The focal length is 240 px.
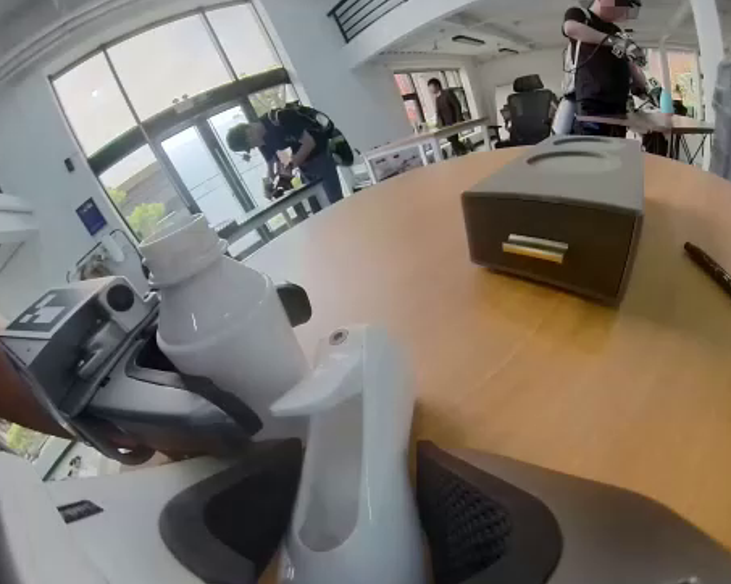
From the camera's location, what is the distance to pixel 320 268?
43.4cm

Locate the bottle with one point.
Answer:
(215, 317)

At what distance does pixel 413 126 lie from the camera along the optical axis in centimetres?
690.6

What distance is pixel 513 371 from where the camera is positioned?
0.151 m

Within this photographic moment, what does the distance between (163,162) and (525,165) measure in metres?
5.879

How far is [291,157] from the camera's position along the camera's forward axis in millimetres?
2386

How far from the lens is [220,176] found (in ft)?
14.754

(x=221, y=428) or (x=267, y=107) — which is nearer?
(x=221, y=428)

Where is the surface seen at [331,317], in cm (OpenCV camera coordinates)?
(-4.2, 3.0, 29.4)

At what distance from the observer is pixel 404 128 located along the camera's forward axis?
6.510 m

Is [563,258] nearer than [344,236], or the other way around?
[563,258]

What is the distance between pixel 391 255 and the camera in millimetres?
369

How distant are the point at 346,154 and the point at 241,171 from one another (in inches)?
131.06

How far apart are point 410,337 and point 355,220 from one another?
445 mm

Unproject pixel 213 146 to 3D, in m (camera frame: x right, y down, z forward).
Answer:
(-3.110, -3.111, 4.247)

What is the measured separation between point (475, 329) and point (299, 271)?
35.3cm

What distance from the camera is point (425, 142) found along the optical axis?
246.4 cm

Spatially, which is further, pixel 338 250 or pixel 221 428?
pixel 338 250
